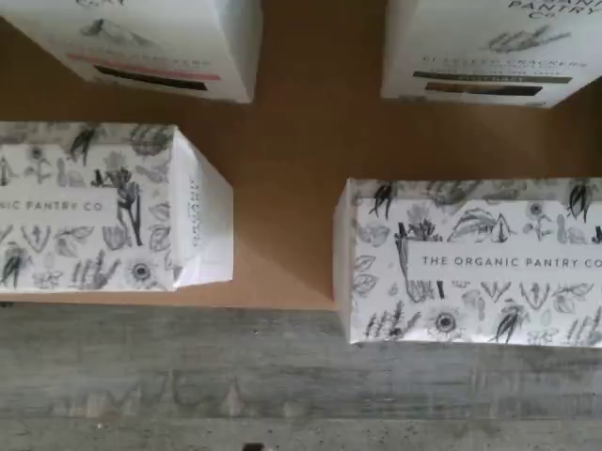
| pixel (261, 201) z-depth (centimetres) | 40 |
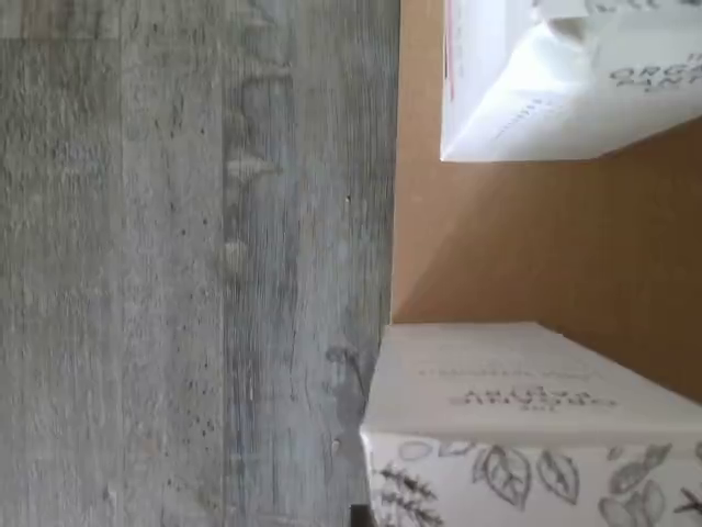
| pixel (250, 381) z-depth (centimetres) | 37 |
